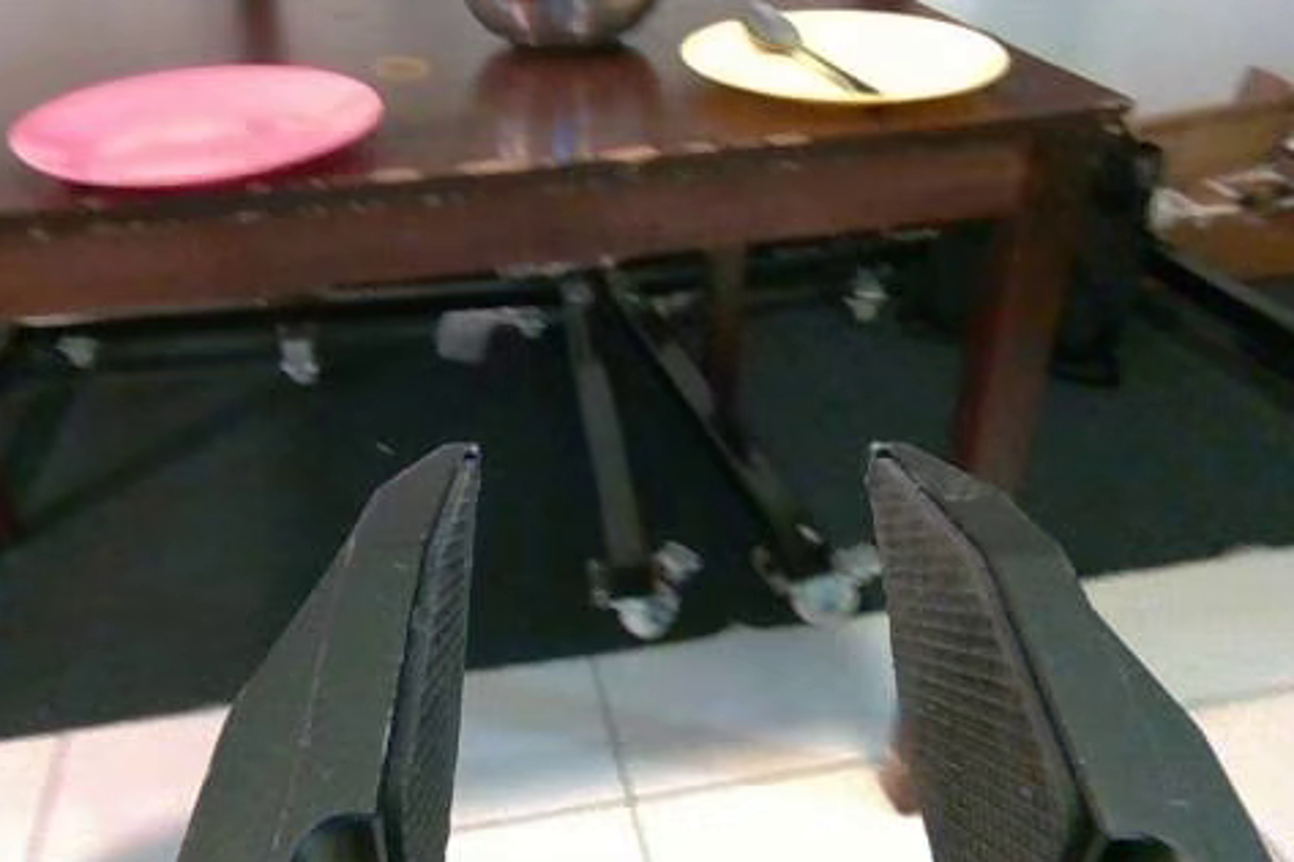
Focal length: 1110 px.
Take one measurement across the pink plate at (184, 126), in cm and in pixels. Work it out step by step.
Physical size ≈ 19.7 cm
Edge pixels: (9, 143), (382, 109)
Apparent size = √((382 − 9)² + (143 − 109)²) = 375 px
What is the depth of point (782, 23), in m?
0.751
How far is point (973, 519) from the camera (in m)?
0.087
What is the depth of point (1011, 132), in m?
0.644
